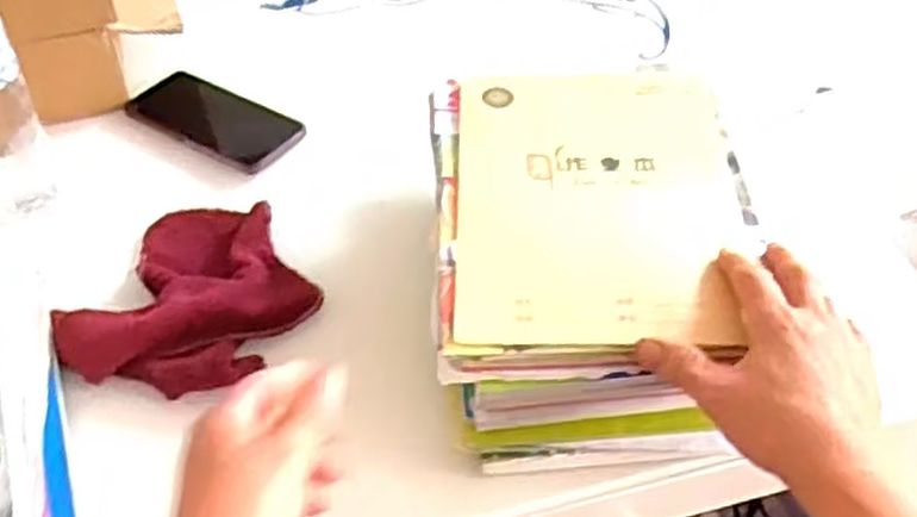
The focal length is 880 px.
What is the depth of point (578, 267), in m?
0.556
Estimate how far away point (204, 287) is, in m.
0.622
